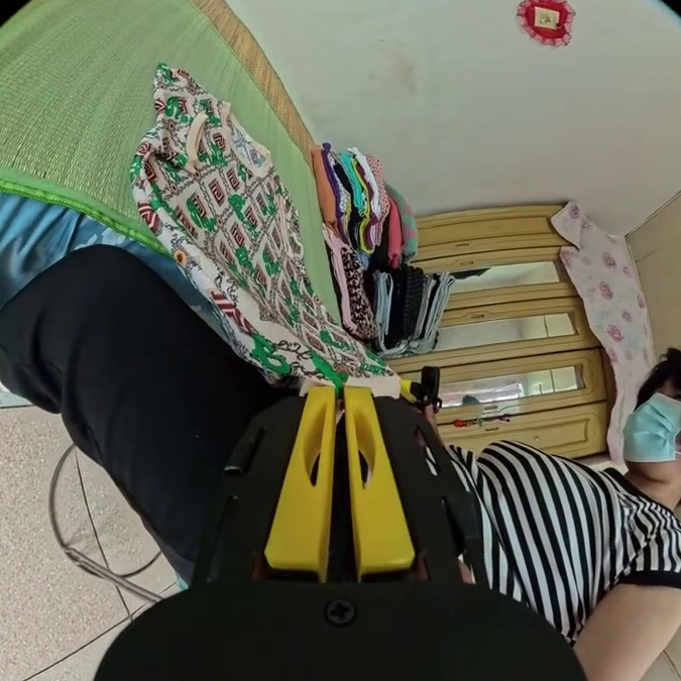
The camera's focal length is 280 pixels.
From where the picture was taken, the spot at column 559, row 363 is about 6.6 feet away.
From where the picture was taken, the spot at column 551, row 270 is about 7.0 feet away.
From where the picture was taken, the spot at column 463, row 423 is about 7.1 feet away.
